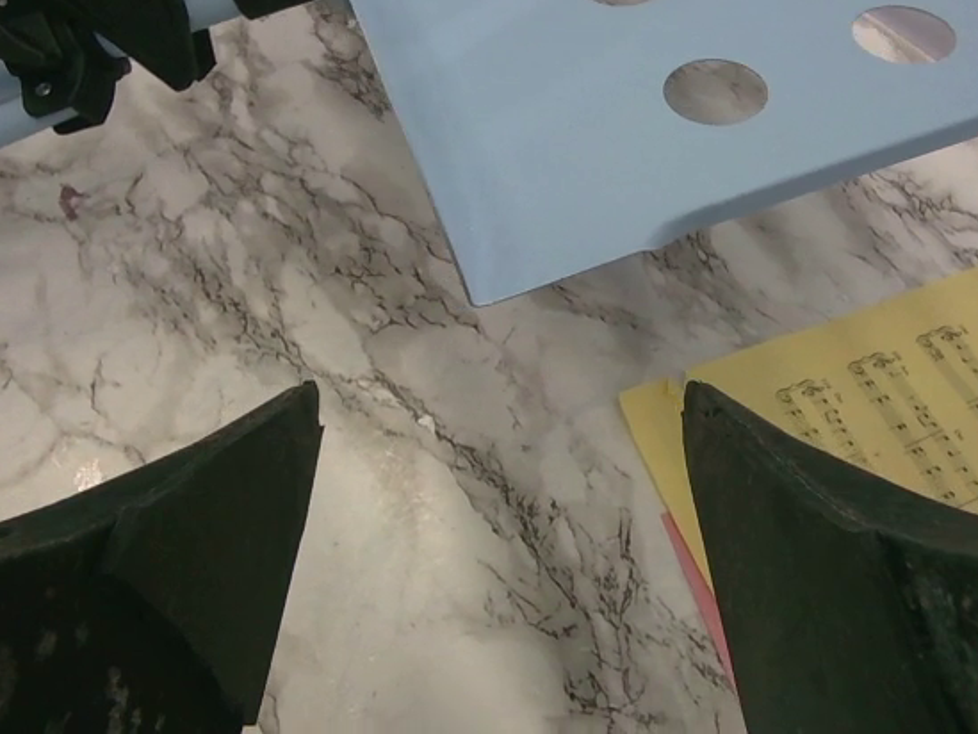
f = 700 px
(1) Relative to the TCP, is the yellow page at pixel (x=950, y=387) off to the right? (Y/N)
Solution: Y
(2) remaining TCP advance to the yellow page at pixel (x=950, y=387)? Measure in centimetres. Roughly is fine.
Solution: That'd be 10 cm.
